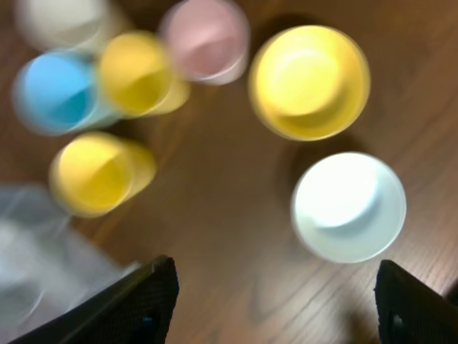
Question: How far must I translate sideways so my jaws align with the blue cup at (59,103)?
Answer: left 23 cm

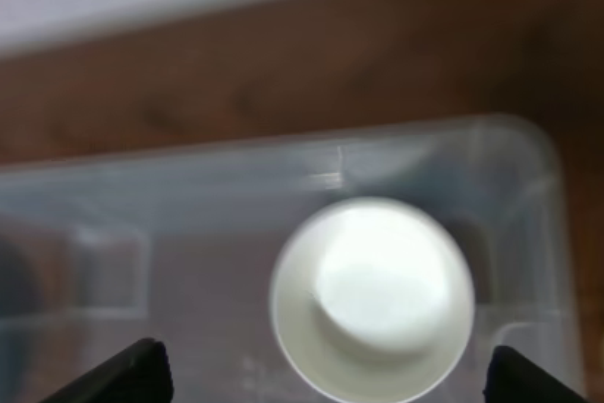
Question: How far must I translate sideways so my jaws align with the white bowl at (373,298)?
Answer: right 3 cm

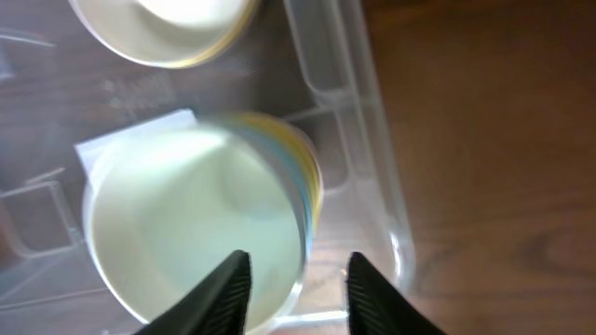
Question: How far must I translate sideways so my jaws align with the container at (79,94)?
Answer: left 19 cm

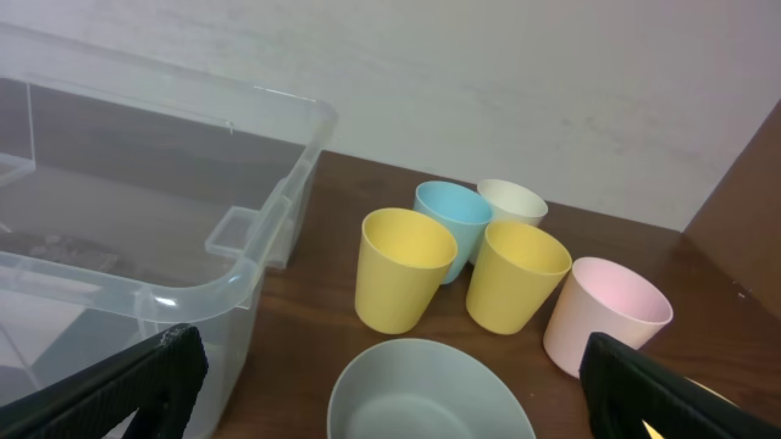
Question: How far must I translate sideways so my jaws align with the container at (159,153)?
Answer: left 21 cm

